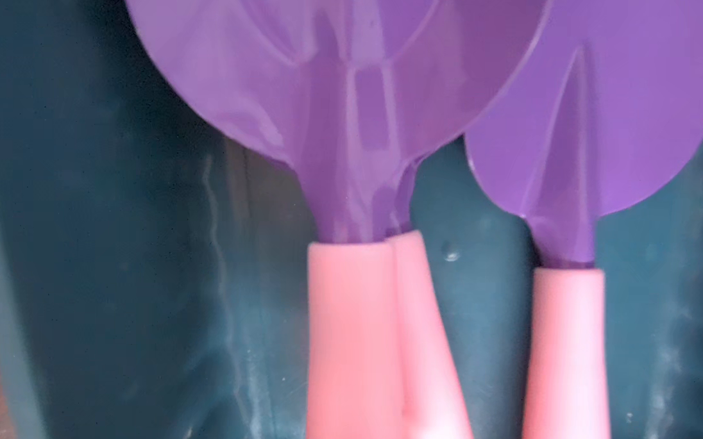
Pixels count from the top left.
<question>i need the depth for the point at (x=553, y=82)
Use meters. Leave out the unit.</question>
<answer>0.105</answer>
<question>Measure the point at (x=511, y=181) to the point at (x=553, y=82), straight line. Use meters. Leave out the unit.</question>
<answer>0.023</answer>
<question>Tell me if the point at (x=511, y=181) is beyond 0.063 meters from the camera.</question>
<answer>yes</answer>
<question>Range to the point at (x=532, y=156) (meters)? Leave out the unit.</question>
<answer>0.110</answer>
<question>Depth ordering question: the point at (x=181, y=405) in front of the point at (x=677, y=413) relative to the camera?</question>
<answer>yes</answer>
